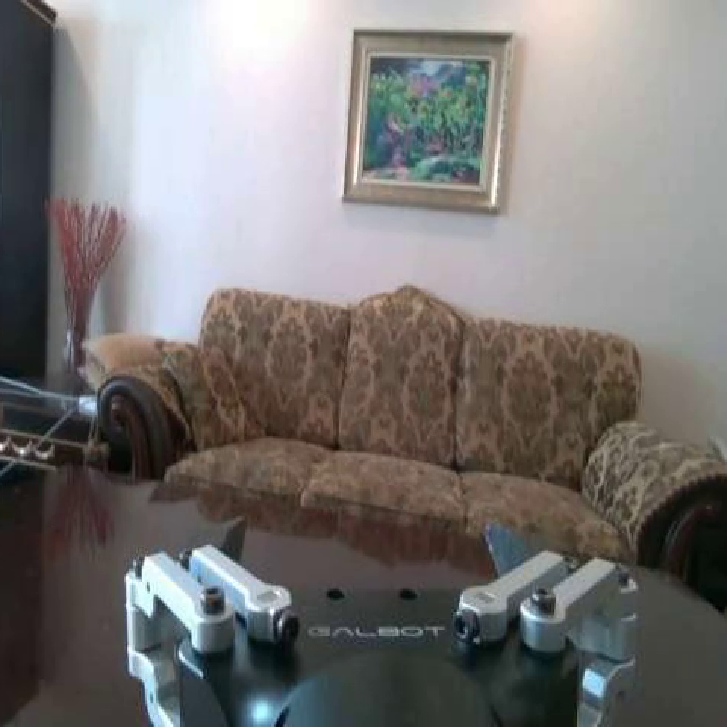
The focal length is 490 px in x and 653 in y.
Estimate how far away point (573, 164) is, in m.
2.412
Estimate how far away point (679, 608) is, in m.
1.019
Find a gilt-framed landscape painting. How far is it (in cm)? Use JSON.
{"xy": [429, 91], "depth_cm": 250.3}
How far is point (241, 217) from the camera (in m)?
2.740
